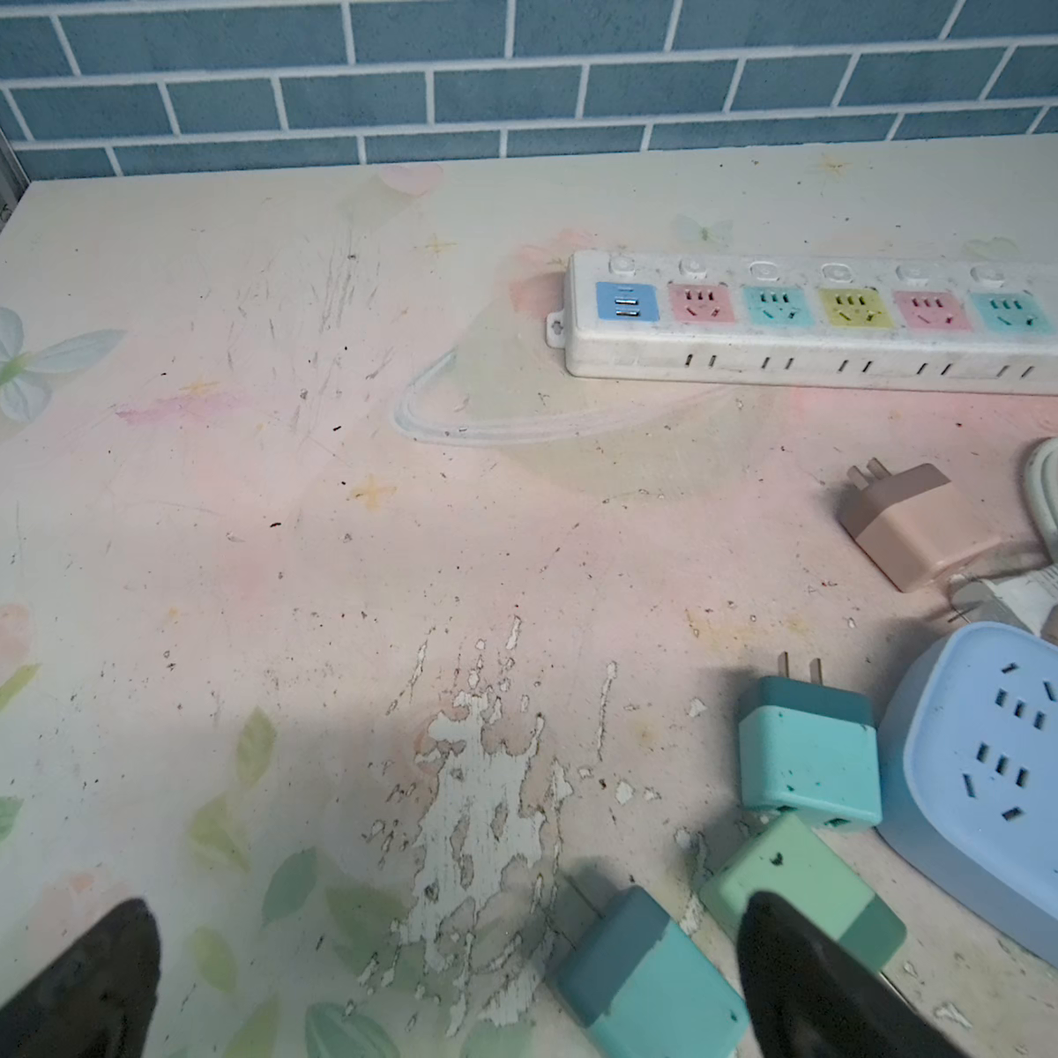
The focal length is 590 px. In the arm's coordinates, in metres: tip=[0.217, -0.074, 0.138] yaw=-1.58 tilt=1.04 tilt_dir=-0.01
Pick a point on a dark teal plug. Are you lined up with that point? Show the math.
Dark teal plug: at (644, 985)
Where the gripper would land if it went straight down: (444, 943)
Error right in the picture ≈ 0.060 m
Error up in the picture ≈ -0.011 m
Picture right, in the arm's axes = (cos(yaw), sin(yaw)) = (cos(-1.58), sin(-1.58)) = (-0.009, -1.000)
Picture up, in the arm's axes = (-sin(yaw), cos(yaw)) = (1.000, -0.009)
Move = error right × picture right + error up × picture up = 0.060 × (-0.009, -1.000) + (-0.011) × (1.000, -0.009) = (-0.012, -0.060) m
Goal = tip + move = (0.217, -0.074) + (-0.012, -0.060) = (0.205, -0.134) m
Distance to move = √((-0.012)² + (-0.060)²) = 0.061 m
Lined up (within 0.02 m)? 0.061 ≥ 0.02, so no
